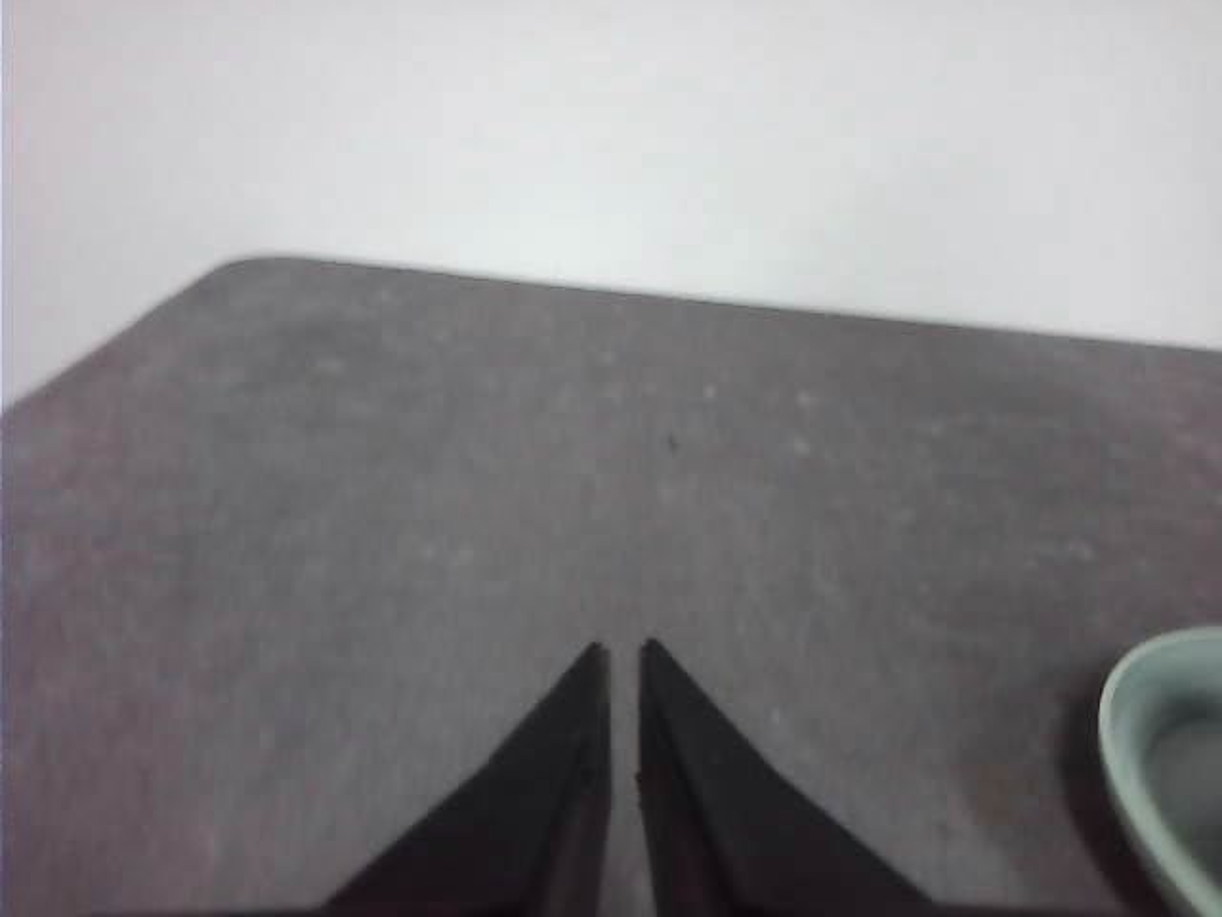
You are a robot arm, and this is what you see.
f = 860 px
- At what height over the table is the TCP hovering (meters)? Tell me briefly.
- The drop is 0.139 m.
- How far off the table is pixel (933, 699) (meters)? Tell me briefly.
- Its height is 0.000 m.
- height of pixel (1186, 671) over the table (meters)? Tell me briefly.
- It's 0.018 m up.
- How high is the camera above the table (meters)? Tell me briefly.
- The camera is at 0.223 m.
